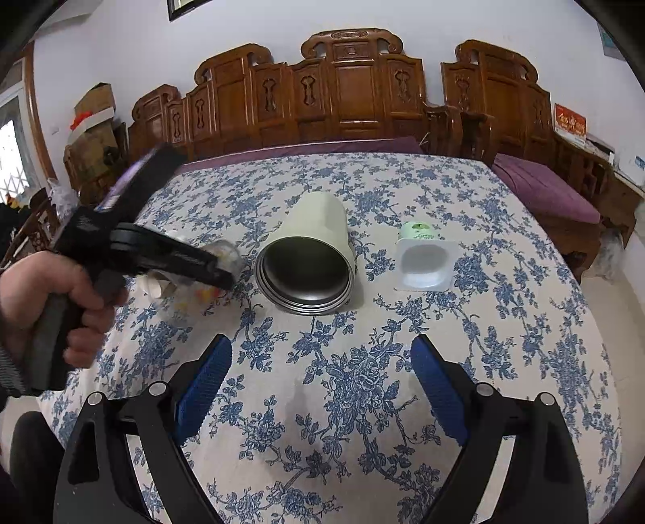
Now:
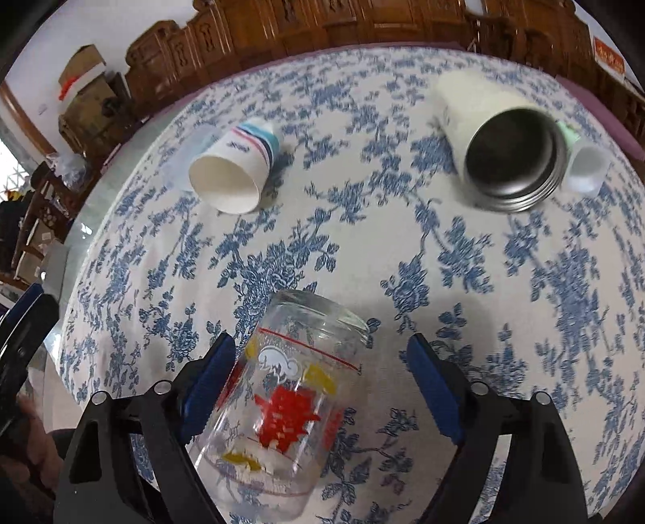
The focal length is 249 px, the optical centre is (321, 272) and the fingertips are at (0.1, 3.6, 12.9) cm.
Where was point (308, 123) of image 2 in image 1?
[218, 233]
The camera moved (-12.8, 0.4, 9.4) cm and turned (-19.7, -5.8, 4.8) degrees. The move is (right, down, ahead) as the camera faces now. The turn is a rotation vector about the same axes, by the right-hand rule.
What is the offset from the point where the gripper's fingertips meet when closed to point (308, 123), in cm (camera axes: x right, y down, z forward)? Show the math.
In image 1: (218, 233)
Lens distortion: too large to triangulate
Depth ≈ 26.5 cm
Right of the camera ≈ -1.6 cm
Down from the camera ≈ -18.2 cm
Offset = (right, down, depth) - fingertips = (-1.6, -18.2, 26.5) - (0.1, 3.6, 12.9) = (-1.7, -21.8, 13.6) cm
Would the fingertips close on that exact spot? no
